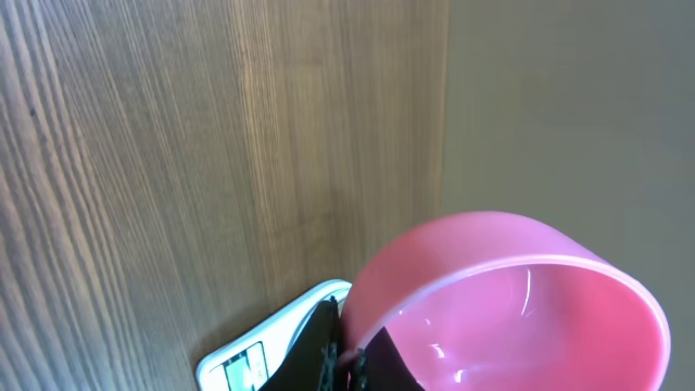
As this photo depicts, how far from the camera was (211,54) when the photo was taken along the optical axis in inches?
10.77

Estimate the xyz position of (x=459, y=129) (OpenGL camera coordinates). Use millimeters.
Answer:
(184, 110, -582)

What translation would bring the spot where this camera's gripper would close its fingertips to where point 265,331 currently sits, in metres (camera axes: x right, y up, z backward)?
(-0.081, -0.101, -0.253)

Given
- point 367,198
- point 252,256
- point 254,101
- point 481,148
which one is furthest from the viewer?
point 481,148

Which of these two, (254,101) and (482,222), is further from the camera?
(254,101)

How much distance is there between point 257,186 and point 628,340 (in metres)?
0.290

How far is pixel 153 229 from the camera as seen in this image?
0.268m

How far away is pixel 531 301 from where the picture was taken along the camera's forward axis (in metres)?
0.117

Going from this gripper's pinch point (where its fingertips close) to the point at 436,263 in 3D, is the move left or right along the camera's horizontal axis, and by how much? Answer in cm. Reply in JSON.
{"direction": "right", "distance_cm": 2.1}

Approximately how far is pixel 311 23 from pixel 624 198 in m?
0.451

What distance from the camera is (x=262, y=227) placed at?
34.6 centimetres

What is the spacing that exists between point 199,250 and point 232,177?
0.225 ft

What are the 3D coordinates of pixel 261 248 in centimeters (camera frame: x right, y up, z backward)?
(-8.7, -5.1, -35.0)

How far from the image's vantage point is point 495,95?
0.528m

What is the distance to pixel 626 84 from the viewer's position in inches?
16.66

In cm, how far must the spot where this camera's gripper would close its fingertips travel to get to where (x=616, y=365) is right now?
8.3

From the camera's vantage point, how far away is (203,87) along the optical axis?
0.900ft

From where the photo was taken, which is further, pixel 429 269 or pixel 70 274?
pixel 70 274

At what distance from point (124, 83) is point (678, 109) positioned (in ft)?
1.818

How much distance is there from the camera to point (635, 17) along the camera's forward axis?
0.400 m

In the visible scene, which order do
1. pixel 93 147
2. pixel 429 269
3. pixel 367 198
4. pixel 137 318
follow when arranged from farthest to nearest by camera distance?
pixel 367 198 → pixel 137 318 → pixel 93 147 → pixel 429 269

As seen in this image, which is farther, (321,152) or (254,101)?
(321,152)

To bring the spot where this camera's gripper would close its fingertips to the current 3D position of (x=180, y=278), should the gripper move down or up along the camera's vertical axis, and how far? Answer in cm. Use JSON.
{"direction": "down", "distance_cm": 3.5}

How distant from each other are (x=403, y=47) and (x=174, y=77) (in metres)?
0.304

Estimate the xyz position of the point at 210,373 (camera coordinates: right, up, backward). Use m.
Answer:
(-0.124, -0.159, -0.314)

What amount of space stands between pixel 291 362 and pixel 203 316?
11.48 inches

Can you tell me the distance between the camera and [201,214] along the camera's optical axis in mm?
294
